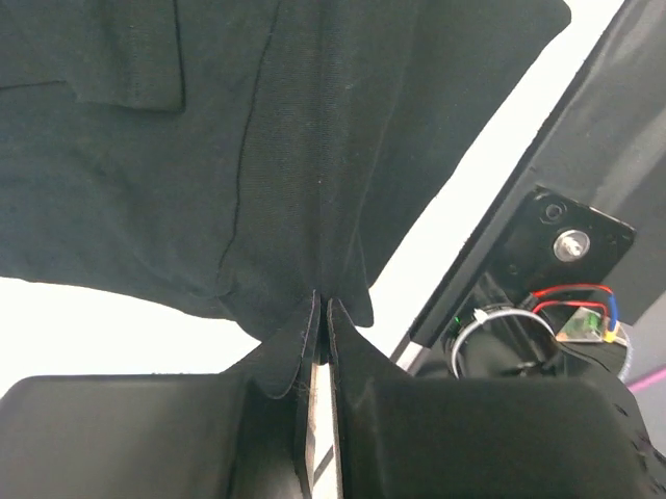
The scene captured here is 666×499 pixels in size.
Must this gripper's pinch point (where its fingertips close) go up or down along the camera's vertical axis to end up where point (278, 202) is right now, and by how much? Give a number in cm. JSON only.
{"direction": "up", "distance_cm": 4.4}

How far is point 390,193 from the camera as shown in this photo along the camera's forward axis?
22.1cm

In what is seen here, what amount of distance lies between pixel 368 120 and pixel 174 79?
99 millimetres

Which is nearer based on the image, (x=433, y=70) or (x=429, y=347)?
(x=433, y=70)

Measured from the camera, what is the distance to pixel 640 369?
282mm

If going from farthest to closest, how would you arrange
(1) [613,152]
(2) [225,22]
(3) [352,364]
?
1. (1) [613,152]
2. (2) [225,22]
3. (3) [352,364]

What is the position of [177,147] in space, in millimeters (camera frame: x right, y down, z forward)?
(-79, -57, 219)

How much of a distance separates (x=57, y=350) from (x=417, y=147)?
0.929 ft

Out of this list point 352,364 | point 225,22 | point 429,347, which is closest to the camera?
point 352,364

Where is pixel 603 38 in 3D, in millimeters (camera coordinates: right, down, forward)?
(135, -104, 195)

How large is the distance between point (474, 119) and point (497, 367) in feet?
0.427

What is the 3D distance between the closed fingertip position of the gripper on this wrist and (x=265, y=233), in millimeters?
80

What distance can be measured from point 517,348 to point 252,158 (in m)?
0.171

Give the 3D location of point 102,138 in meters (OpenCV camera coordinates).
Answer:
(-0.123, -0.063, 0.223)

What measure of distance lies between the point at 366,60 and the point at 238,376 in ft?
0.568

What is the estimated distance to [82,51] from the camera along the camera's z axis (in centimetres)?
19.6

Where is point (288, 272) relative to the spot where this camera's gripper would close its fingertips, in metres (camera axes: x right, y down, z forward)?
(-0.018, -0.008, 0.069)

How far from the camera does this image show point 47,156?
229 mm

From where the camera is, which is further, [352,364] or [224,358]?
[224,358]

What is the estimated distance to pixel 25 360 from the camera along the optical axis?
0.296 meters

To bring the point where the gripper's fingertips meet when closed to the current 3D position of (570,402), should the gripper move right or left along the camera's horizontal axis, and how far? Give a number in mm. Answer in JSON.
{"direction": "right", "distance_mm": 21}

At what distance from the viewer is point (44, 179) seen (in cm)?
23.5

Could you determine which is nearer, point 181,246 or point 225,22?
point 225,22

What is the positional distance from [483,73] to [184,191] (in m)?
0.167

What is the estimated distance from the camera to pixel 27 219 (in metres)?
0.246

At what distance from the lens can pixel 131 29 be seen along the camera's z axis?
0.625ft

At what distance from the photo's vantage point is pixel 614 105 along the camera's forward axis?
0.208 metres
